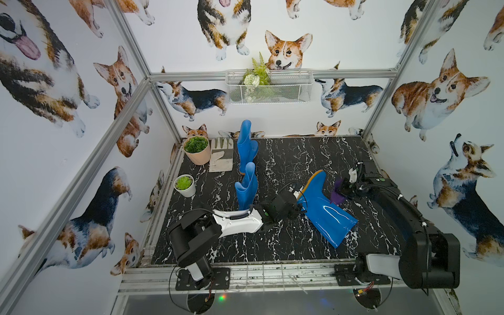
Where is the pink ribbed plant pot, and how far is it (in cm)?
(197, 148), 104.3 cm
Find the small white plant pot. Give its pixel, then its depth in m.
(184, 183), 0.913 m
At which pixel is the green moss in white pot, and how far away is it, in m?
(184, 182), 0.910 m
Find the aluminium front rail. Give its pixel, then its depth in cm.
(133, 280), 76.0 cm
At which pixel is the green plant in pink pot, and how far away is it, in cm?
(193, 145), 104.0 cm
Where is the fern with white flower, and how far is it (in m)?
(258, 75), 0.835 m
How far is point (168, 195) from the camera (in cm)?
101.6
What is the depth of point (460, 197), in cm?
68.3
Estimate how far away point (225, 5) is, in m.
0.75
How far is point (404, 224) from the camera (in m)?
0.49
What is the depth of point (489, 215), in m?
0.59
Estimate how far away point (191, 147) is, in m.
1.04
